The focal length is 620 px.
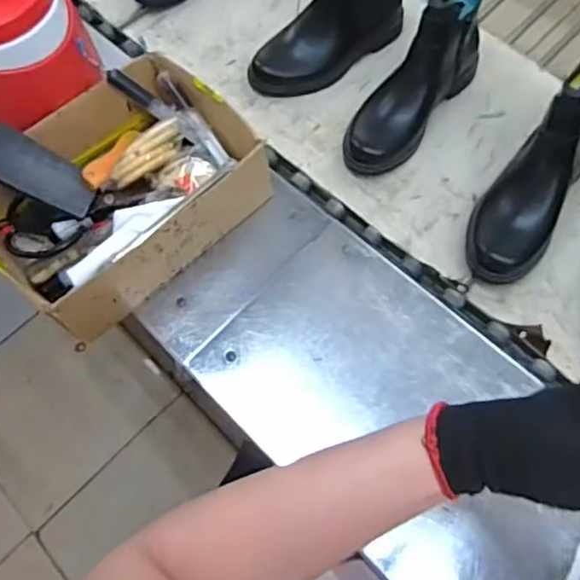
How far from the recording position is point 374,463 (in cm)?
34.5

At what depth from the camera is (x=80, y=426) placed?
54.47 inches

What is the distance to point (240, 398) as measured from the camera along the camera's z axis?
61.9cm

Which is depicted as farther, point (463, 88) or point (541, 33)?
point (541, 33)

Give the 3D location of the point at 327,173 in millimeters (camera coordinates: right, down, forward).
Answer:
(46, -145, 750)

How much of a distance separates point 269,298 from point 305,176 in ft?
0.573

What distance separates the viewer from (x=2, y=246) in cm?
64.9

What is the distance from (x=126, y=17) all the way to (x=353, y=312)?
589 mm

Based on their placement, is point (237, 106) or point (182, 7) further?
point (182, 7)

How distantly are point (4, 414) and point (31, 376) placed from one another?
92 millimetres

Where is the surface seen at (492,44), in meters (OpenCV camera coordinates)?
(0.274, -0.330, 0.797)

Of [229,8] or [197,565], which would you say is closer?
[197,565]

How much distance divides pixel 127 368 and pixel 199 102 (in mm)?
860

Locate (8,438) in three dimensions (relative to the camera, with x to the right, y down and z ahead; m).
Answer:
(-0.607, 0.317, 1.383)

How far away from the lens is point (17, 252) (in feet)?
2.155

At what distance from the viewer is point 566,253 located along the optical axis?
2.264 feet

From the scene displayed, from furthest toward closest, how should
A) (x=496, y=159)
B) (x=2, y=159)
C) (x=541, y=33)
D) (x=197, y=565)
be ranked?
(x=541, y=33)
(x=496, y=159)
(x=2, y=159)
(x=197, y=565)

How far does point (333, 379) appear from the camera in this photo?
0.623 meters

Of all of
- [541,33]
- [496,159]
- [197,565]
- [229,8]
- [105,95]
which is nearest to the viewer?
[197,565]

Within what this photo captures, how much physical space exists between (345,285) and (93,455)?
917 millimetres

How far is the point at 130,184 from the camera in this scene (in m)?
0.685

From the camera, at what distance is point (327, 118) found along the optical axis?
30.84 inches

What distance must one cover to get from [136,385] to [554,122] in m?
1.056
